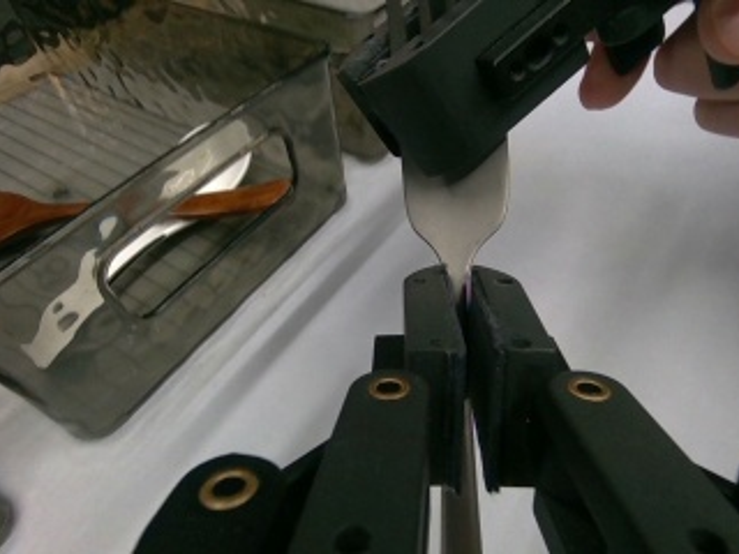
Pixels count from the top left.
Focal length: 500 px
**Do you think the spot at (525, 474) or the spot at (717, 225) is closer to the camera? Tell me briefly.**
Should be the spot at (525, 474).

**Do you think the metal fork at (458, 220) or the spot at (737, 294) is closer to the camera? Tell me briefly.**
Should be the metal fork at (458, 220).

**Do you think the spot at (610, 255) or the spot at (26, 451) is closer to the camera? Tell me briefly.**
Should be the spot at (26, 451).

